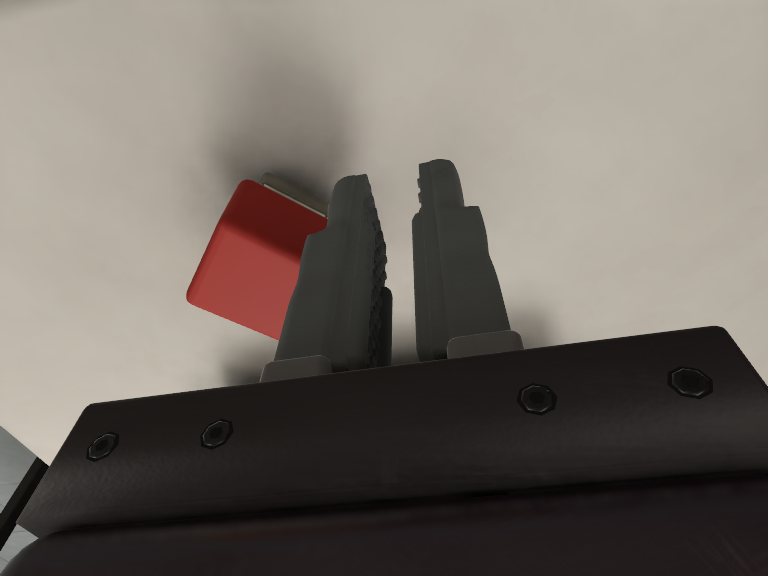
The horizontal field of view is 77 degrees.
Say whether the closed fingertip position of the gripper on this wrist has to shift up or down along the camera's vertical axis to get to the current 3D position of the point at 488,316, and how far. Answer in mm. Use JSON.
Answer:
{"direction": "down", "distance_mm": 30}

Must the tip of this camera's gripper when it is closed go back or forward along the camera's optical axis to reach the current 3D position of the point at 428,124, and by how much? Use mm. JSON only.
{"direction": "forward", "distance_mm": 89}

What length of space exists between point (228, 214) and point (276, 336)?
0.221 ft

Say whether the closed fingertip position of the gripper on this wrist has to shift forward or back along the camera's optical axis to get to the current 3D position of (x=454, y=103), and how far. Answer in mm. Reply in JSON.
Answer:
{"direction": "forward", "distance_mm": 82}

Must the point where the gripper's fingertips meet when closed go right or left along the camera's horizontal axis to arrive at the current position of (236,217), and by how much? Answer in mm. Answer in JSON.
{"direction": "left", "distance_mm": 67}

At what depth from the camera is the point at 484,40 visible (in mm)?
216

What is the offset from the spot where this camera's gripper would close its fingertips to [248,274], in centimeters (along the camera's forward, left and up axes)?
(6.4, 6.6, -1.9)

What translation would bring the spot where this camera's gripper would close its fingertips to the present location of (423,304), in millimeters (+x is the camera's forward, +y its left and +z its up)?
(-57, -2, -28)

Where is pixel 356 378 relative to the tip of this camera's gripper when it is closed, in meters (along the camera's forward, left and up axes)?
(-0.082, 0.009, -0.038)

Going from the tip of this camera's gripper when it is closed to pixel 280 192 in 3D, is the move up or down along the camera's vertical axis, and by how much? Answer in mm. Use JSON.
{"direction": "up", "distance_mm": 25}

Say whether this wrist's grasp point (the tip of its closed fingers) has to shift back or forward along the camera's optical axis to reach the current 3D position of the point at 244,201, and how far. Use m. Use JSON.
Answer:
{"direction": "forward", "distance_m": 0.063}

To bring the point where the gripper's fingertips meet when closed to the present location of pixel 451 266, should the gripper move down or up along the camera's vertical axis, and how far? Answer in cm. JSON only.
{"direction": "down", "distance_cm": 2.1}

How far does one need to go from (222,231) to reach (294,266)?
33 millimetres

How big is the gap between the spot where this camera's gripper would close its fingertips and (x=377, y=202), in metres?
0.120

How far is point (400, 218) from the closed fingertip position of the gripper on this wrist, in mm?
125

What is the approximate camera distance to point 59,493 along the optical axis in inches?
2.56

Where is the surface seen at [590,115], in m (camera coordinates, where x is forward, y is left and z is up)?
(0.236, -0.101, 0.084)

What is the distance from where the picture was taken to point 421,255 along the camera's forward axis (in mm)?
107

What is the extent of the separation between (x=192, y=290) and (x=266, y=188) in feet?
0.193

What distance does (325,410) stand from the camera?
0.066 meters
